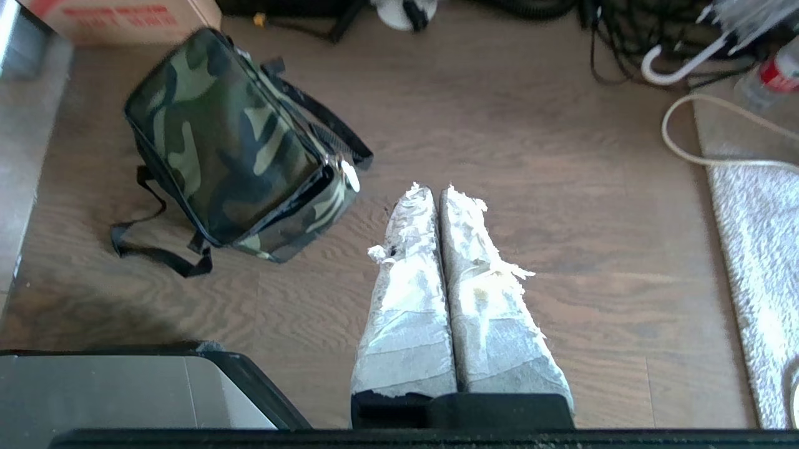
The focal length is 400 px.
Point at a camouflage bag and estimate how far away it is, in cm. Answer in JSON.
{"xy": [242, 158], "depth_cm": 53.7}
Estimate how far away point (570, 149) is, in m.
0.700
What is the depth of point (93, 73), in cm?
79.9
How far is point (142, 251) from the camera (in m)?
0.687
